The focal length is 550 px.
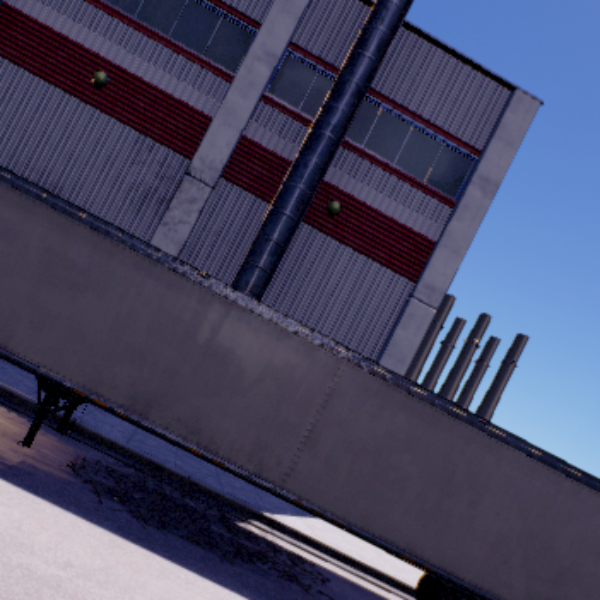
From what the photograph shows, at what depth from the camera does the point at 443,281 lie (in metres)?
18.3

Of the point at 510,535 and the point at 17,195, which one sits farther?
the point at 510,535

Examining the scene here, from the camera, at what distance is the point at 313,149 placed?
53.1ft

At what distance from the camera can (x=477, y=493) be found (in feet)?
31.8

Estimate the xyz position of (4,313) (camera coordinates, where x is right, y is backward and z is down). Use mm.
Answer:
(-4938, -8659, 227)

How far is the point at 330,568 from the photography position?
445 inches

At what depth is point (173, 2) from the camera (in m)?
17.9

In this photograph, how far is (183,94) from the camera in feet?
57.4

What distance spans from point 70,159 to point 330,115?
775 cm

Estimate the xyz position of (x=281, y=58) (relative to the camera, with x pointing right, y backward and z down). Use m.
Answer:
(-0.71, -18.24, -7.31)

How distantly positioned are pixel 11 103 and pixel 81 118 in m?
2.08

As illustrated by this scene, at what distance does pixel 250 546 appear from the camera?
973cm

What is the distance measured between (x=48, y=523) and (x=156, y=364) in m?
3.43

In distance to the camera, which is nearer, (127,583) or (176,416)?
(127,583)

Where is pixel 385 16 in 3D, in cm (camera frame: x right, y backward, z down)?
(225, -1704, -777)

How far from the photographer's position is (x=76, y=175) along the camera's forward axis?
16.5 metres

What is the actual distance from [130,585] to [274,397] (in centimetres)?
426

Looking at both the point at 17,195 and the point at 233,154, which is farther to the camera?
the point at 233,154

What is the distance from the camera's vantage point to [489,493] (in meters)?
9.74

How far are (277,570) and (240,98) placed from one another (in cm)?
1385

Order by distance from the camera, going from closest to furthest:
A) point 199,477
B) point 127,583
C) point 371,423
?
1. point 127,583
2. point 371,423
3. point 199,477

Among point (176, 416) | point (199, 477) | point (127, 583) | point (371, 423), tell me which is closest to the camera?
point (127, 583)

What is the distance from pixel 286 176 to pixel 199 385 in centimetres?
879
